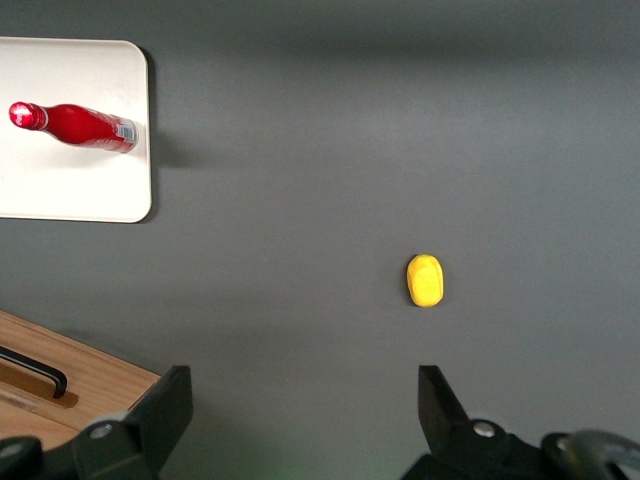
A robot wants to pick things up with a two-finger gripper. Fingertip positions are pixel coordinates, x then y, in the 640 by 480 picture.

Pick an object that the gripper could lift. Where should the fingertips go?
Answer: [[50, 142], [53, 99]]

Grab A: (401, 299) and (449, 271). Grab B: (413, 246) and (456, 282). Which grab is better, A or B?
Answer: A

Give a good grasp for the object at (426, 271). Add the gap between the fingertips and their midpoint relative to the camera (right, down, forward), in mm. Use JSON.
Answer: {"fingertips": [[399, 279], [444, 276]], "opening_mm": 69, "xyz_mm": [149, 58, 593]}

